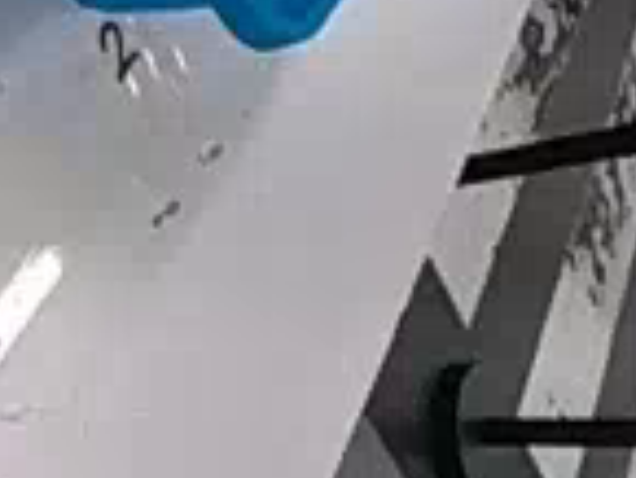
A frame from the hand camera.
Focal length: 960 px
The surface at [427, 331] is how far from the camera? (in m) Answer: approx. 2.250 meters
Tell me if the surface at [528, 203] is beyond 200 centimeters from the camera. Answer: yes
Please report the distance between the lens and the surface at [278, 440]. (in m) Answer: approx. 0.365 meters
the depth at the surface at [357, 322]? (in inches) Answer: approx. 16.6 inches
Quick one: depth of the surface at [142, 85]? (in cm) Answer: approx. 32.4 centimeters
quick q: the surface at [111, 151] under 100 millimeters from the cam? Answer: no
